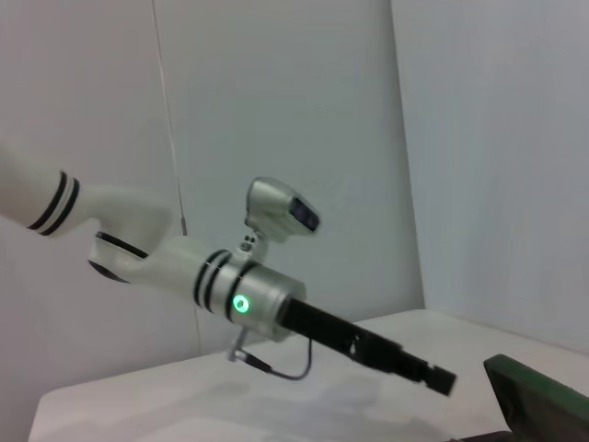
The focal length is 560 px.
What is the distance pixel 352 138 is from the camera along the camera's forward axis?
2.943 ft

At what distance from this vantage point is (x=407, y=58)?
0.873 m

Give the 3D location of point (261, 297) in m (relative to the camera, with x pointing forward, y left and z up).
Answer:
(0.441, 0.031, -0.060)

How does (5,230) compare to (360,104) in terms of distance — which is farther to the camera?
(360,104)

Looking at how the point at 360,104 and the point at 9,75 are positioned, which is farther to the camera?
the point at 360,104

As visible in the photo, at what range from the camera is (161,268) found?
18.28 inches

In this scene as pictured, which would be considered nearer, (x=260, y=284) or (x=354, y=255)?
(x=260, y=284)

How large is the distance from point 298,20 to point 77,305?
20.20 inches

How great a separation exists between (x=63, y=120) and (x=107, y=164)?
76 mm

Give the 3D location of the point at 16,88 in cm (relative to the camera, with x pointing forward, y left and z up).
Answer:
(69.8, 35.3, 16.6)

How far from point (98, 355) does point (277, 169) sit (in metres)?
0.365

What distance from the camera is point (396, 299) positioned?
3.162 ft

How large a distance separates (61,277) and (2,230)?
92mm

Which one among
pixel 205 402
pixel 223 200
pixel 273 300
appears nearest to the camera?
pixel 273 300

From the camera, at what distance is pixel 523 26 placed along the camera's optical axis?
65.9 centimetres

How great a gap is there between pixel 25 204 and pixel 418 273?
27.07 inches

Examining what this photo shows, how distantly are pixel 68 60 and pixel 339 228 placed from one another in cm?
46.0

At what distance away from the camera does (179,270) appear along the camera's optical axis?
460 millimetres

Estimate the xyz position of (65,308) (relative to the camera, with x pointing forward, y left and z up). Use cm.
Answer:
(74.3, 31.0, -11.4)

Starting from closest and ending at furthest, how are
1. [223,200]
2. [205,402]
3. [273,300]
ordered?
[273,300]
[205,402]
[223,200]

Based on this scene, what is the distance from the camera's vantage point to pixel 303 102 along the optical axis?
33.60 inches

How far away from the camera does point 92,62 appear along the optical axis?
2.389ft

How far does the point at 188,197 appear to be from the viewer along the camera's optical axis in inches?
31.41
